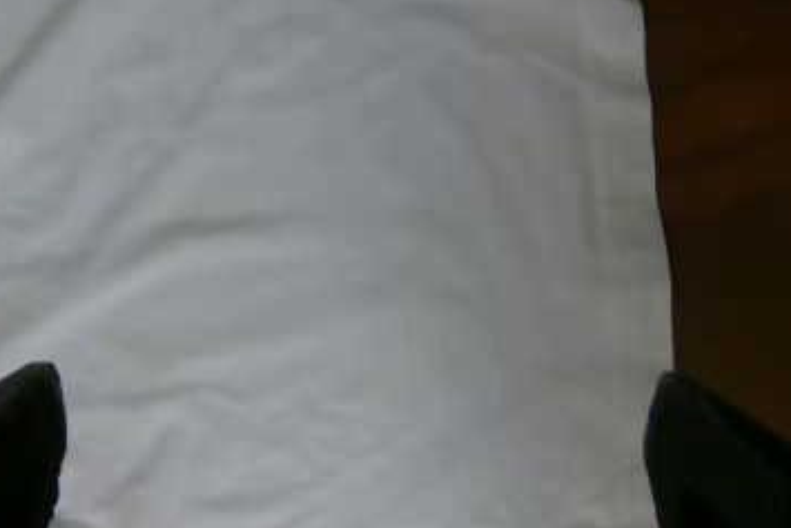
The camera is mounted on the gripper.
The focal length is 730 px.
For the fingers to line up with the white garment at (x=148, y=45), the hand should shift 3.1 inches left.
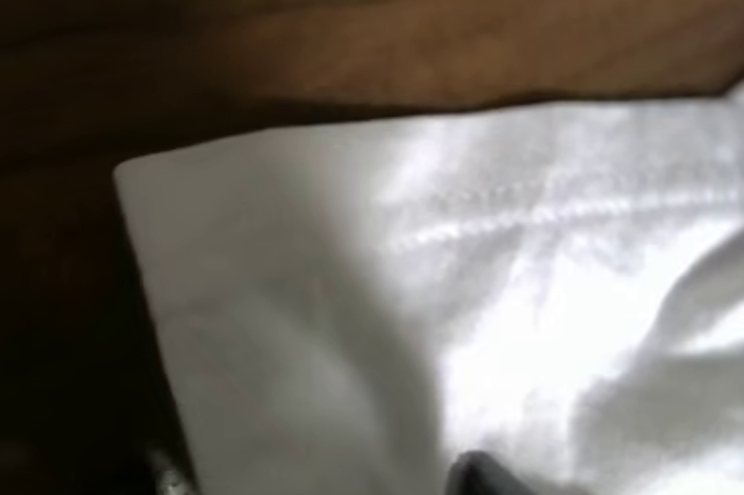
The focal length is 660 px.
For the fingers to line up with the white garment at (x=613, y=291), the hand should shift 2.1 inches right.
